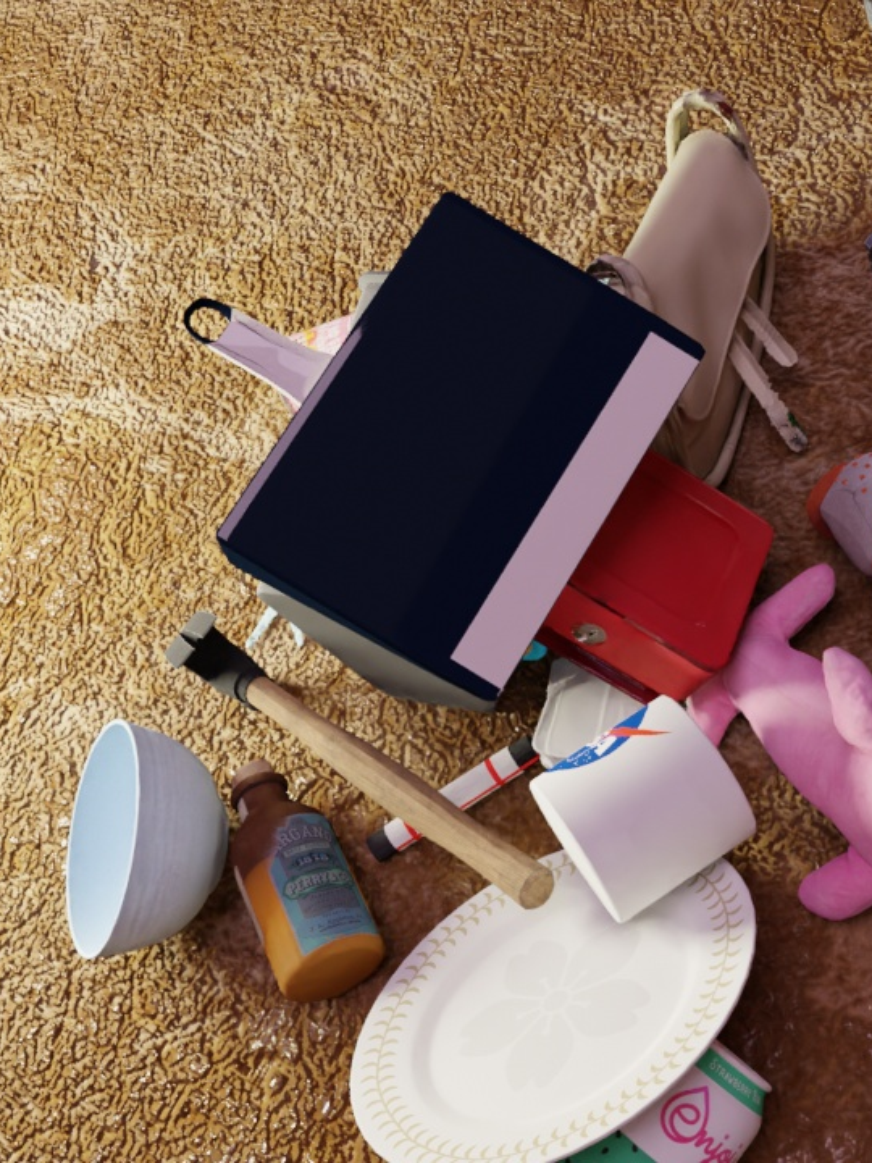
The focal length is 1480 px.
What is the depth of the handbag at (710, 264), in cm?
95.2
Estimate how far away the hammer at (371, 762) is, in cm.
91.7
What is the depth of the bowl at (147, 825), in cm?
95.9
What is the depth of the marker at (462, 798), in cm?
94.1
